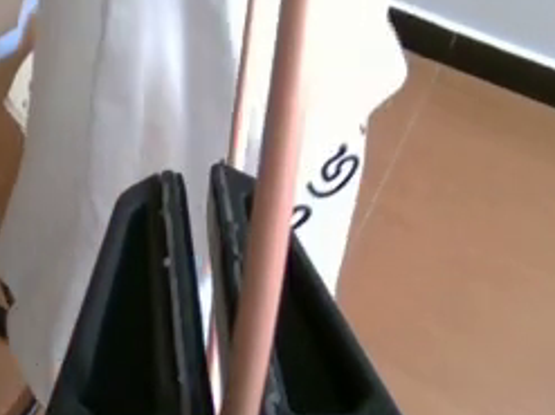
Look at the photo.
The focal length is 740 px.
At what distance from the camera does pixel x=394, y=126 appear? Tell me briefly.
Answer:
Pixel x=394, y=126 has a depth from the camera of 62 in.
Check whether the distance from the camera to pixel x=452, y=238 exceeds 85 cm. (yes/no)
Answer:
yes
